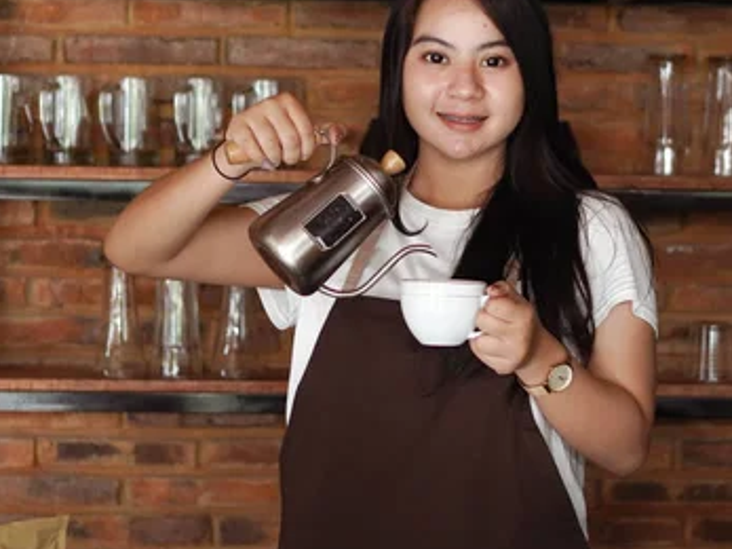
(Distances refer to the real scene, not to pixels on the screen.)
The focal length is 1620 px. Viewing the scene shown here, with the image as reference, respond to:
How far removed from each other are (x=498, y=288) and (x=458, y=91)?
0.28 meters

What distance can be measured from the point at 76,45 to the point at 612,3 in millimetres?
899

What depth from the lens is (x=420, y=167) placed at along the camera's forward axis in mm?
1845

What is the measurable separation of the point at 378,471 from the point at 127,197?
0.90 meters

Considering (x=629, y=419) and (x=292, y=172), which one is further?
(x=292, y=172)

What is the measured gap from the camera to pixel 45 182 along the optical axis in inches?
97.1

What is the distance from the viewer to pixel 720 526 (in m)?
2.82

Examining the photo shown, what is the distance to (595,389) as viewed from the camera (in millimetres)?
1597

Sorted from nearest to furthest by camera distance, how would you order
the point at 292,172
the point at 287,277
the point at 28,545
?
the point at 28,545 → the point at 287,277 → the point at 292,172

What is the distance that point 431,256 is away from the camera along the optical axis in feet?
5.84

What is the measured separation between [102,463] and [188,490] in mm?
153

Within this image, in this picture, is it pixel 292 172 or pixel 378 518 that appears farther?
pixel 292 172

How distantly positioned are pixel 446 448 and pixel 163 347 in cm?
92

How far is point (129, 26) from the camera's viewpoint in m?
2.69

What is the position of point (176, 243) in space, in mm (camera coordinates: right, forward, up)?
(-207, 1762, 33)

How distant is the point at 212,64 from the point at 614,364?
1234 millimetres

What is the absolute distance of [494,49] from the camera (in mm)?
1719

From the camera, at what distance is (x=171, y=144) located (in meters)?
2.68

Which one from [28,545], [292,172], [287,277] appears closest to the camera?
[28,545]

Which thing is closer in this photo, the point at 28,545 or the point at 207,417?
the point at 28,545

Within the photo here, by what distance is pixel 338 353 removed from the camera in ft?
5.78

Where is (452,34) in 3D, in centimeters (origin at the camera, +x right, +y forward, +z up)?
(9, 172, 25)

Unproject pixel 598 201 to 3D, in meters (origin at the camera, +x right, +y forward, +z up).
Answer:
(0.25, 1.77, 0.08)
